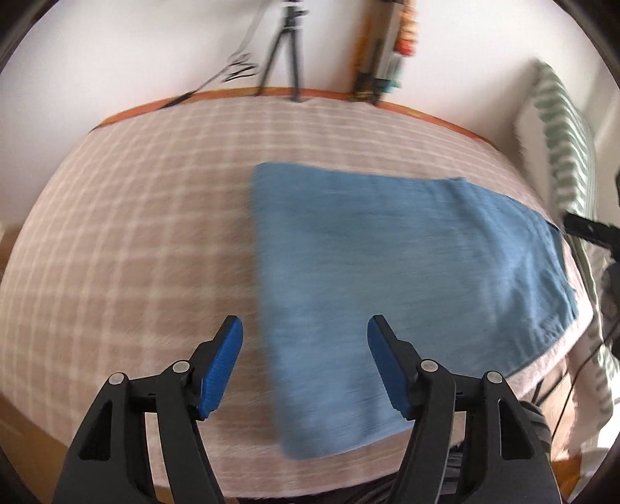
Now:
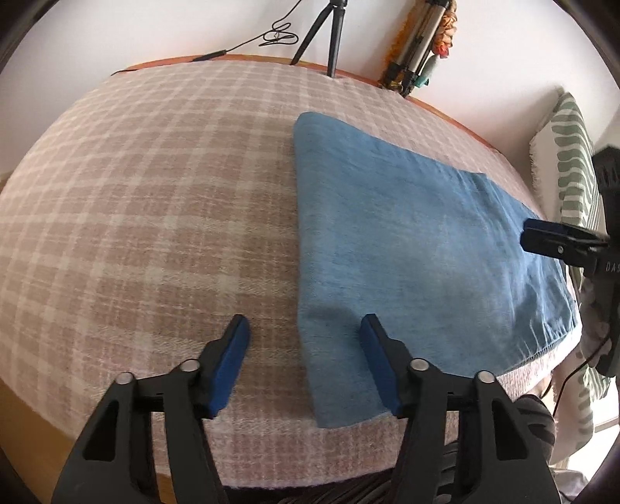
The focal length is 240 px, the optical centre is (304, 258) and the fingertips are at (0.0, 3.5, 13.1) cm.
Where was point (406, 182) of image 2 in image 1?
[366, 215]
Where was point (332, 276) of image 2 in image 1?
[286, 330]
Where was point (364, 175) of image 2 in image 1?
[318, 219]
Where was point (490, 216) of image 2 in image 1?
[467, 226]
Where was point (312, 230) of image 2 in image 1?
[266, 290]
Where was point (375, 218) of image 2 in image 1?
[328, 263]
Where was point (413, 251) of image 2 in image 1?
[372, 288]
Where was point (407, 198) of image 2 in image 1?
[365, 233]
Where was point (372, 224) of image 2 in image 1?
[326, 270]
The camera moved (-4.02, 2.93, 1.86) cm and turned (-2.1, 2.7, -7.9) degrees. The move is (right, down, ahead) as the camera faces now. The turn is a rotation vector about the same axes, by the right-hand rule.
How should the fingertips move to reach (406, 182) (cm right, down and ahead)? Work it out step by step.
Same point in image 1: (366, 215)
Lens distortion: too large to triangulate
Estimated depth ≈ 20.4 cm
Right of the camera ≈ 9.6 cm
Down from the camera ≈ -7.2 cm
From the fingertips = (right, down, depth) − fingertips = (9.6, -7.2, 20.4) − (0.0, 3.5, 13.1) = (9.6, -10.7, 7.3) cm
If I closed now, would that point be between the fingertips? no
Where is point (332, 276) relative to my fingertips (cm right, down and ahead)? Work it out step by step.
Same point in image 1: (286, 330)
Lens distortion: small
Corrected for the turn = (286, 330) rotated by (2.1, -2.7, 7.9) degrees = (266, 317)
Parallax in x = 266 − 332 = -66 px
Pixels from centre = 266 − 304 = -38 px
Depth = (focal length × move right − pixels from centre × move ahead) / parallax = (240 × (-4.02) − (-38) × 1.86) / (-66) = (-964.8 − (-70.68)) / (-66) = -894.12 / (-66) = 13.5 cm
Right of the camera = (x − centre x) × depth / focal length = (332 − 304) × 13.5 / 240 = 1.6 cm
Down from the camera = (y − centre y) × depth / focal length = (276 − 258) × 13.5 / 240 = 1.0 cm
From the fingertips = (right, down, depth) − fingertips = (1.6, 1.0, 13.5) − (0.0, 3.5, 13.1) = (1.6, -2.5, 0.4) cm
If I closed now, would that point be between the fingertips? no
